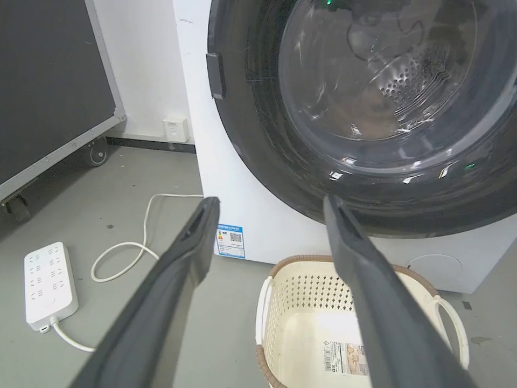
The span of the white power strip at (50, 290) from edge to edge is 11.1 cm.
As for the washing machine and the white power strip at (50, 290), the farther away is the white power strip.
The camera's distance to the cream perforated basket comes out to 55.6 cm.
